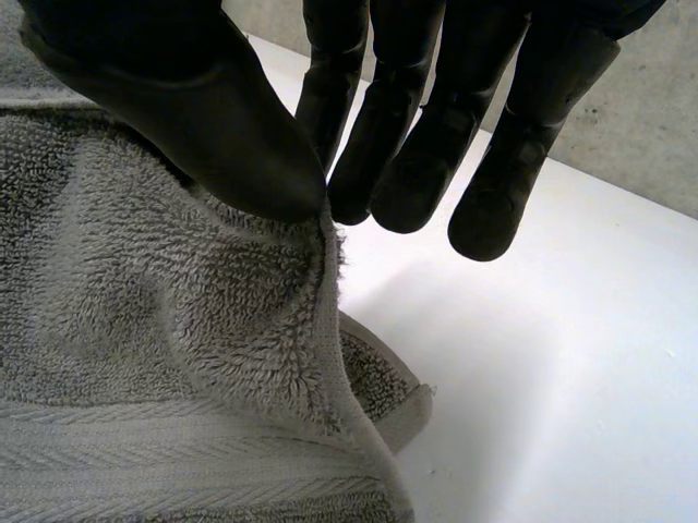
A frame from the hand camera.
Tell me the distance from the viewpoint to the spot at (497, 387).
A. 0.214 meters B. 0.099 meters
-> A. 0.214 meters
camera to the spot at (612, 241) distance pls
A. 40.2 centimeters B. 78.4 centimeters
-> A. 40.2 centimeters
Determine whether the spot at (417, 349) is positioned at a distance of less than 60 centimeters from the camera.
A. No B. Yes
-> B. Yes
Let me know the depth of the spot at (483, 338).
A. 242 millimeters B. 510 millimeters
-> A. 242 millimeters
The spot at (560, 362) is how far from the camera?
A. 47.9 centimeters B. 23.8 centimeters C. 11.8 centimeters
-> B. 23.8 centimeters
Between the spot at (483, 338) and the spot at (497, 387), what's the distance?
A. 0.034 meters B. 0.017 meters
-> A. 0.034 meters
